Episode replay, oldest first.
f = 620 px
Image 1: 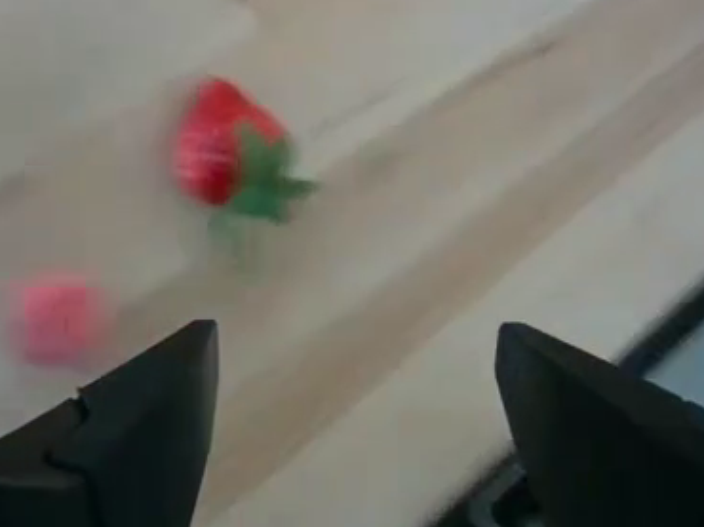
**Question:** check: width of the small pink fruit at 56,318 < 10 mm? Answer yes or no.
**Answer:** No

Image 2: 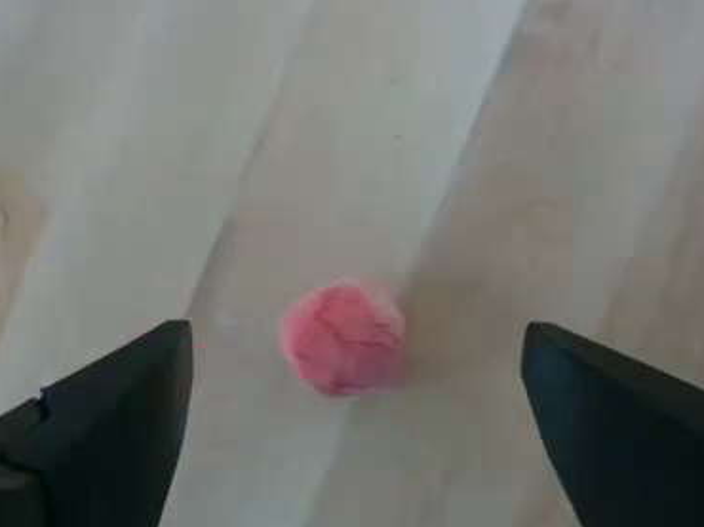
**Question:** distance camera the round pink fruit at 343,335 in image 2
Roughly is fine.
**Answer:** About 139 mm

